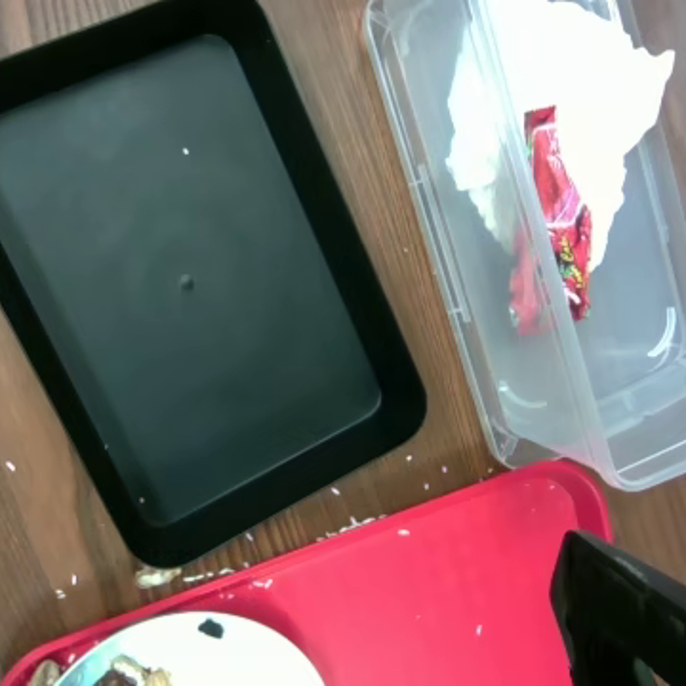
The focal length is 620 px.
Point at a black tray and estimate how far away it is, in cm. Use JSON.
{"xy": [124, 153], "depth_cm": 34.5}
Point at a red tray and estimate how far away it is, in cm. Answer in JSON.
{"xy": [406, 601], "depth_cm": 40.1}
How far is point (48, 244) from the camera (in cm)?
33.9
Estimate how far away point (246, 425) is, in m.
0.370
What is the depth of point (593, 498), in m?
0.416
